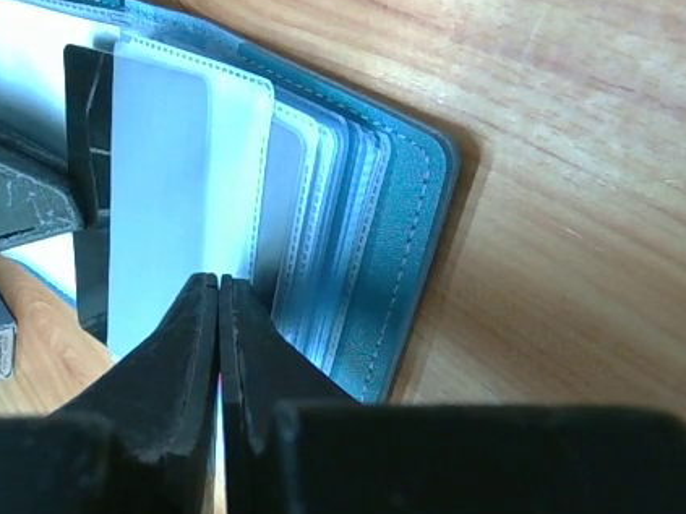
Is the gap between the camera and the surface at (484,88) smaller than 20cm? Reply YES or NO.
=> YES.
